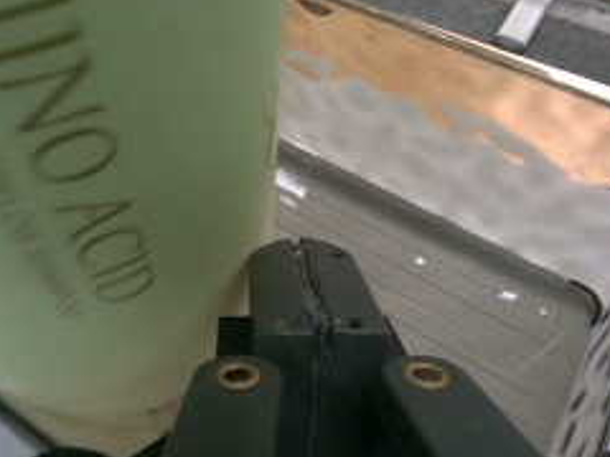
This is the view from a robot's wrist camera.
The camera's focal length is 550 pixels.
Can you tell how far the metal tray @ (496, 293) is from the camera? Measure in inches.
Looks like 8.2 in.
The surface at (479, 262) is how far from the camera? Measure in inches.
The surface at (479, 262) sits about 8.5 in away.
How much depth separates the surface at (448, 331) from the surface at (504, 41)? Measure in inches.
by 41.7 in
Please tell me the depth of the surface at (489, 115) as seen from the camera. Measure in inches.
It's 7.2 in away.
